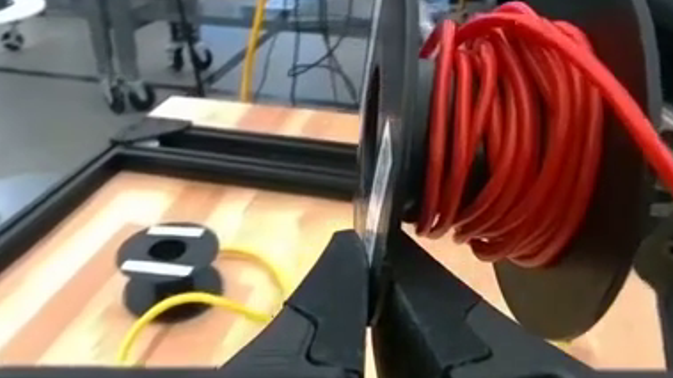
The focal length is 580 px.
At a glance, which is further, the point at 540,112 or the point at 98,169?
the point at 98,169

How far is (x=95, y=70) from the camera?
294.1 cm

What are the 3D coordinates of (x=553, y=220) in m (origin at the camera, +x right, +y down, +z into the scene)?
(0.039, 0.006, 0.107)

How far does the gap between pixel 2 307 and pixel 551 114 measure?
0.39 m

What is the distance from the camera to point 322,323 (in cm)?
6.9

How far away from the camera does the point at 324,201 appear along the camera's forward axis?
0.50 metres

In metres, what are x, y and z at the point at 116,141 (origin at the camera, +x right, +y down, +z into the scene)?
(-0.213, -0.046, 0.543)

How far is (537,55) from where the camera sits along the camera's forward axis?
0.11 meters

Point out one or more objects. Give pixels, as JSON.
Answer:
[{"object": "yellow cord", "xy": [197, 297]}, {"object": "black reel", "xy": [615, 139]}, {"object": "reddish-orange cord", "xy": [508, 126]}]

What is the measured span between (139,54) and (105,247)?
2772mm

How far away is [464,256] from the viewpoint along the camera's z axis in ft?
1.43

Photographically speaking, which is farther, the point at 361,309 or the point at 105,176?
the point at 105,176

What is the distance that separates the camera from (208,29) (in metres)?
3.18

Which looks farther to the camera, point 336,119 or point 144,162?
point 336,119

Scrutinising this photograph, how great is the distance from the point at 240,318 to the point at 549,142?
304 mm

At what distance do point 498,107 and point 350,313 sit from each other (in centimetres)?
5.4

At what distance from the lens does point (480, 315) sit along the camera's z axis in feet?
0.24

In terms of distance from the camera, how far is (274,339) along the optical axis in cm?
6.4
